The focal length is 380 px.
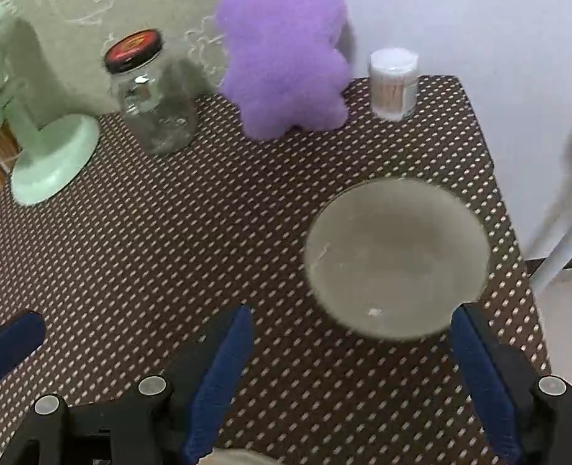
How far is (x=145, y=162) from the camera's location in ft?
1.475

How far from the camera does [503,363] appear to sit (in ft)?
0.255

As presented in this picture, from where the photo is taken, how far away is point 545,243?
82.4 cm

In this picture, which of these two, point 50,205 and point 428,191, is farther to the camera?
point 50,205

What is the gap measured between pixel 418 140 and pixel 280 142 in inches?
6.05

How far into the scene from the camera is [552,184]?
2.078ft

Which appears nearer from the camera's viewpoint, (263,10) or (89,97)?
(263,10)

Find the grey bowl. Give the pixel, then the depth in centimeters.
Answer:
(395, 259), 28.0 centimeters

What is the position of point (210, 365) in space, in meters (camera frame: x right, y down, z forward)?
(-0.019, 0.033, 0.090)

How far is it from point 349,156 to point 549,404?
0.351 meters

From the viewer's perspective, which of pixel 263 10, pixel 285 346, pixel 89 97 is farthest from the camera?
pixel 89 97

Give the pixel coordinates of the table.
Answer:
(205, 259)

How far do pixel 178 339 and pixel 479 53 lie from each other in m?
0.496

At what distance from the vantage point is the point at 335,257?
274 mm

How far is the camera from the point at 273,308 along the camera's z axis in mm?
315

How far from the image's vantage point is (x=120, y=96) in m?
0.367

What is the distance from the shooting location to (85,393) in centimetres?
29.7

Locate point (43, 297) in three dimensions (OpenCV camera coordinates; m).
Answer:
(-0.277, 0.075, 0.366)

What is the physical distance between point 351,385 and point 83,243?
0.324 meters
